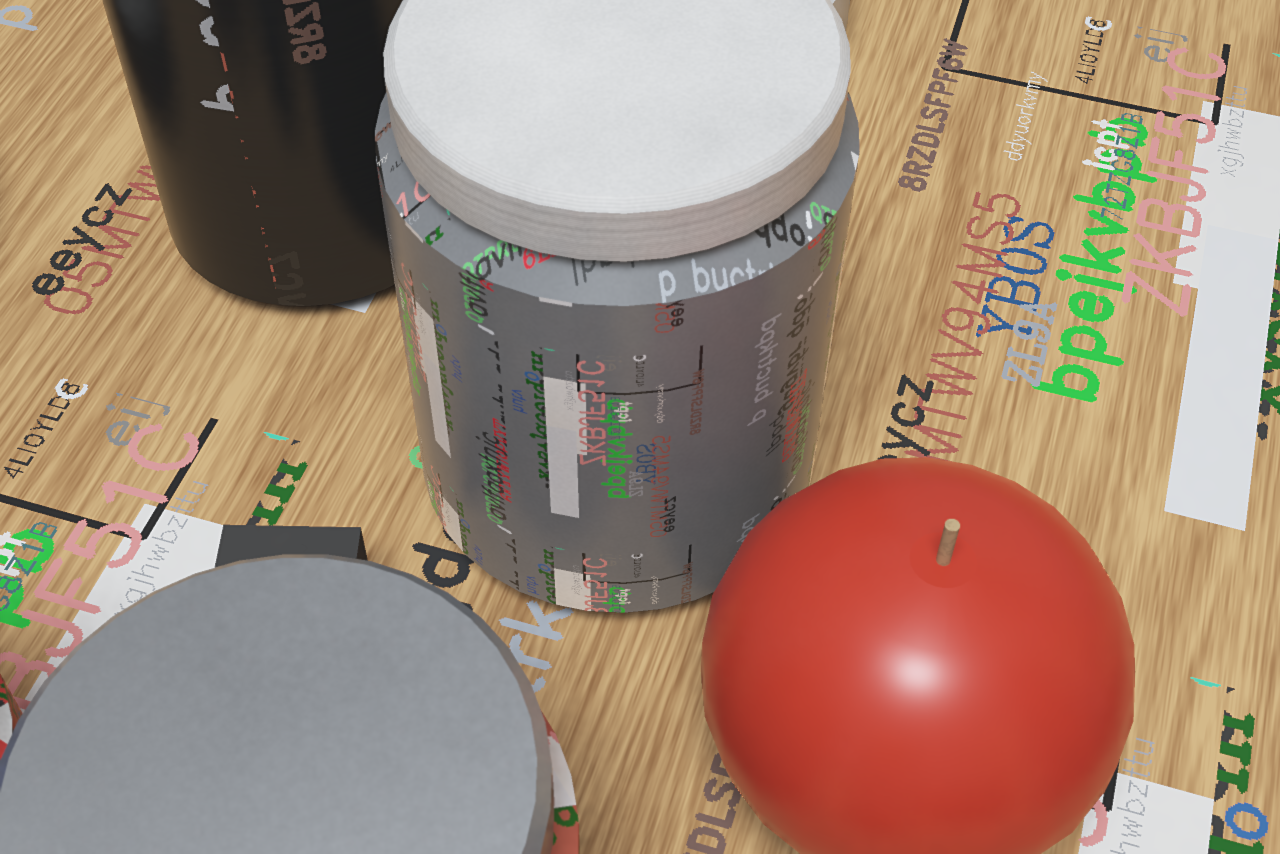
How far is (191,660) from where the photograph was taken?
245mm

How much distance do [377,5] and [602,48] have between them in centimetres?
8.1

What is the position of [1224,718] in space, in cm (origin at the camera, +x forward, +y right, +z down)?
(35.1, 12.1, 6.0)

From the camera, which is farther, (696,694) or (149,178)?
(149,178)

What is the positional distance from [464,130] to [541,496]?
8.0 centimetres

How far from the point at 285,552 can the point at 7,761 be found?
110mm

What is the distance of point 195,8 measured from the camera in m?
0.344

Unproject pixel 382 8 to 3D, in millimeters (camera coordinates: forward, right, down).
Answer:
(358, -54, -88)

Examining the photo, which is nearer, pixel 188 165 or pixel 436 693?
pixel 436 693

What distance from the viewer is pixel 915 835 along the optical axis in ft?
0.934

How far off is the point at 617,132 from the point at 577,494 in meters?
0.077

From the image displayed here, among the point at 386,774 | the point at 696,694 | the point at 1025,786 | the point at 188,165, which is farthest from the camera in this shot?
the point at 188,165

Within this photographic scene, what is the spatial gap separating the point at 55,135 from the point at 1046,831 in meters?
0.318

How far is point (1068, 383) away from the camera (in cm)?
40.7

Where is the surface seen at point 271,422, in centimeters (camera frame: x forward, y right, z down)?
(39.8, -8.6, -0.1)

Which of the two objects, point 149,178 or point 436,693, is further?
point 149,178

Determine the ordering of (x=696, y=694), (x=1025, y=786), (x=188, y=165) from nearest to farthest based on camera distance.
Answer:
(x=1025, y=786), (x=696, y=694), (x=188, y=165)

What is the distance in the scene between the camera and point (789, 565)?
0.295 m

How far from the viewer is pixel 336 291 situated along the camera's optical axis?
0.410 m

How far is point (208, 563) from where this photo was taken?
1.223 ft

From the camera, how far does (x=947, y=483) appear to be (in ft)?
0.990

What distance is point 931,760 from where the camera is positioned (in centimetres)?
27.8

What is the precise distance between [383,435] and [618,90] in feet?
0.443
